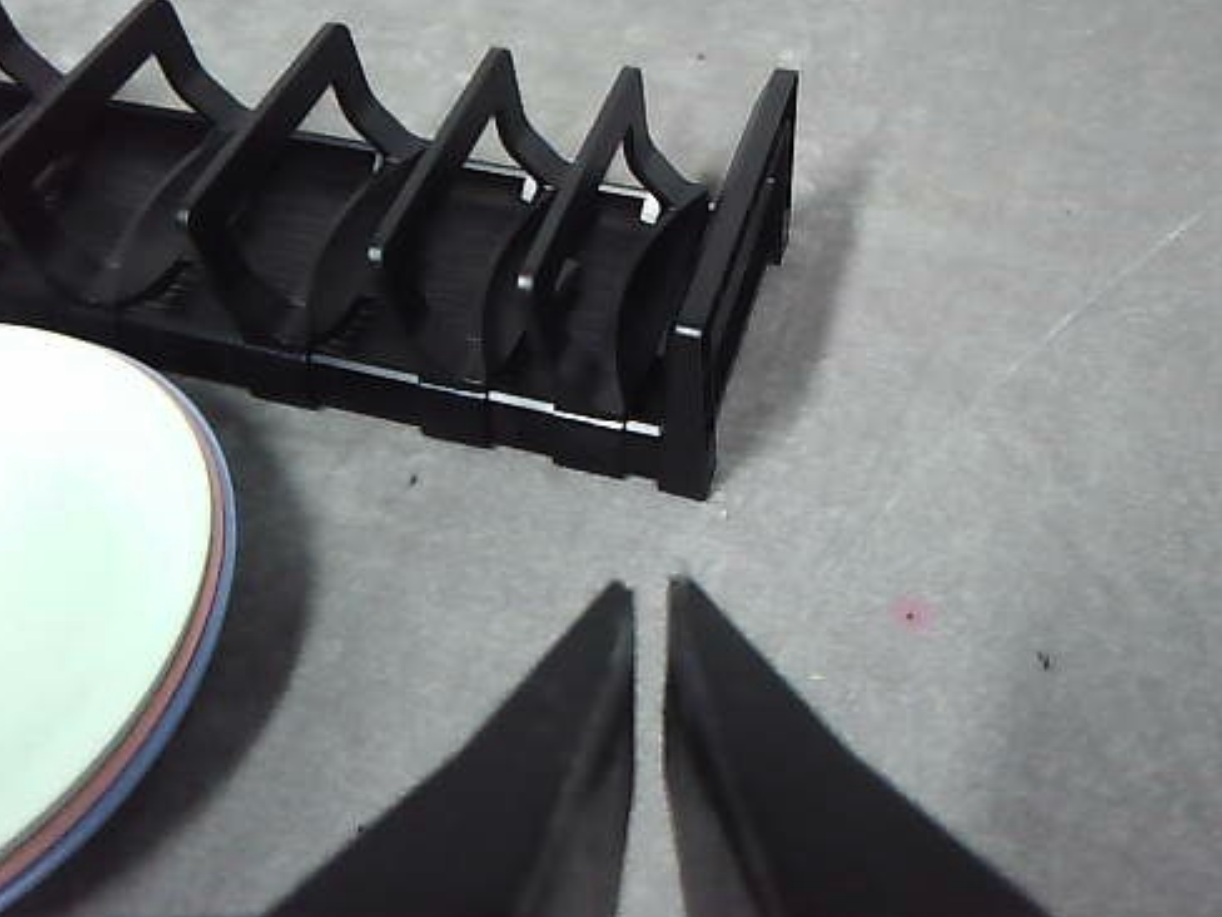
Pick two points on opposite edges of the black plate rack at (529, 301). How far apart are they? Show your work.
Actual span ≈ 12.0 cm
Opposite edges: (265, 394), (313, 39)
Apparent span = √((313 - 265)² + (394 - 39)²) = 358 px
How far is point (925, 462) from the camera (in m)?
0.35
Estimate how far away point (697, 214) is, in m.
0.40
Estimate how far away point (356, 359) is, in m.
0.36
